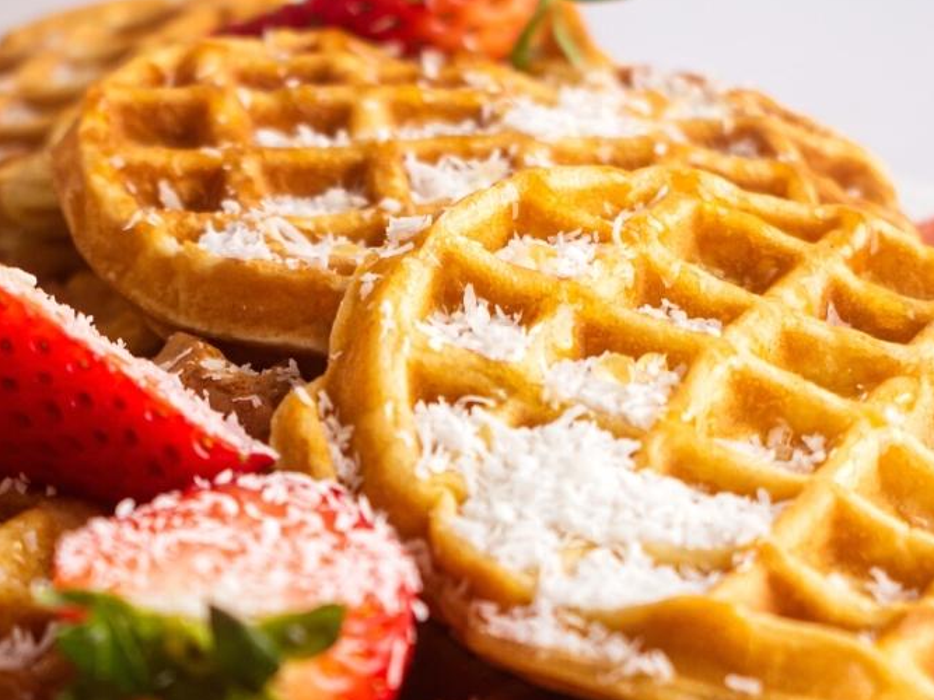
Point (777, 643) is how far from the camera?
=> ~0.355 m
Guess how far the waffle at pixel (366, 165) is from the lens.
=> ~0.456 m
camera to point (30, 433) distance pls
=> ~0.388 m
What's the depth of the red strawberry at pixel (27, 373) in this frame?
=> ~0.384 m
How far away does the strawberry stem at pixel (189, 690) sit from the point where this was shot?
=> ~0.338 m
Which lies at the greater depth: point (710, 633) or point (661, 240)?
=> Point (661, 240)
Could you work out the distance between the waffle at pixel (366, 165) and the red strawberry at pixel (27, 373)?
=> ~0.085 m
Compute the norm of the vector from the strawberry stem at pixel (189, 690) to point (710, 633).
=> ~0.055 m
